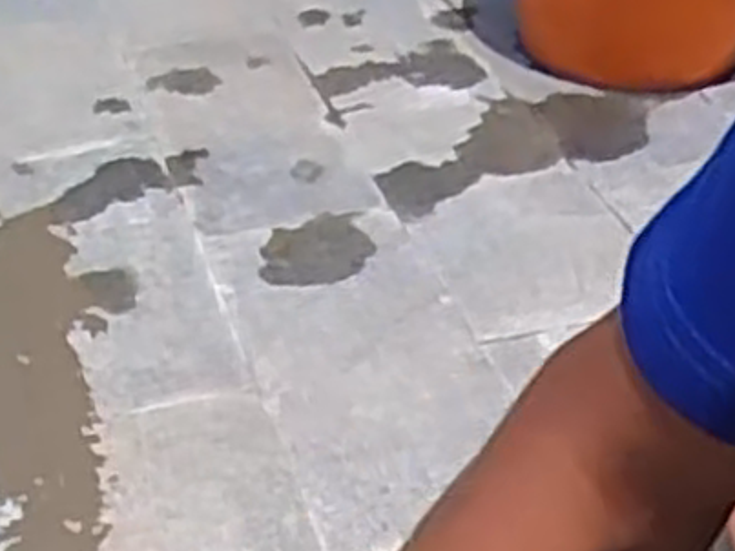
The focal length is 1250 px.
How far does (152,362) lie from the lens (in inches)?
31.45

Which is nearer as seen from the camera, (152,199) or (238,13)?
(152,199)

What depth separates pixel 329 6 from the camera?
121.2 centimetres

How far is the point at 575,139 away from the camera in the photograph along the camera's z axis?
3.385 feet

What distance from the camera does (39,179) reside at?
37.46 inches

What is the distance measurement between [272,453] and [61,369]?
152 millimetres

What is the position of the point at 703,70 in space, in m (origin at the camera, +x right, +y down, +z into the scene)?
(0.291, -0.181, 1.140)

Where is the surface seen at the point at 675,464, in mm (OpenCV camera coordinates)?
(82, 50, 356)

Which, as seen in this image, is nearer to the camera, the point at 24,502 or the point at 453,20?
the point at 24,502

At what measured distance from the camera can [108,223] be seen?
0.913 metres

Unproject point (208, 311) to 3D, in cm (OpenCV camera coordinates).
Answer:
(-10.7, 2.4, 83.9)

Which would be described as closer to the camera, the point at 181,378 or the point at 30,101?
the point at 181,378

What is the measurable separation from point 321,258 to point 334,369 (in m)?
0.115

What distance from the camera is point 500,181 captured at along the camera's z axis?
974mm

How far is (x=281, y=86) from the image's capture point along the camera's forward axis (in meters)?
1.088

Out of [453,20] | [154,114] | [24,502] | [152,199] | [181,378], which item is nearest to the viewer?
[24,502]

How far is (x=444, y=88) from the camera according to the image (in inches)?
43.23

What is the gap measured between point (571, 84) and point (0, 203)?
1.647 feet

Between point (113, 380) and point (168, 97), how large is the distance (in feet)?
1.172

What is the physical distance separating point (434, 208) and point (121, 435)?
31.9 centimetres

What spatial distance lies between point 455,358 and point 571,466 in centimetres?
45.2

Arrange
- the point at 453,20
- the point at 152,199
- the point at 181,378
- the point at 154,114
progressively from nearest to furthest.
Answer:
the point at 181,378 → the point at 152,199 → the point at 154,114 → the point at 453,20

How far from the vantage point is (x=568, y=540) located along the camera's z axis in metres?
0.355
